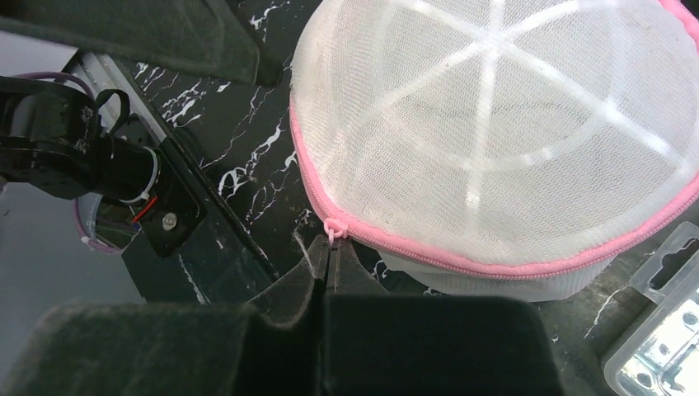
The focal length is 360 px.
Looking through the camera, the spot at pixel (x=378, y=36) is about 15 centimetres away.
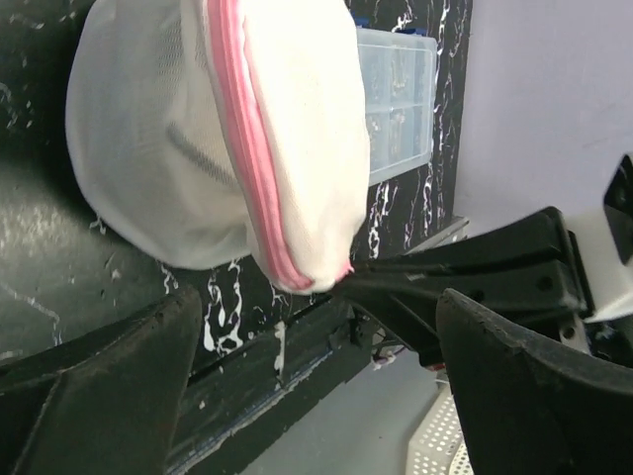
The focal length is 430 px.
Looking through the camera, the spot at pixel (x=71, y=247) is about 24 centimetres away.
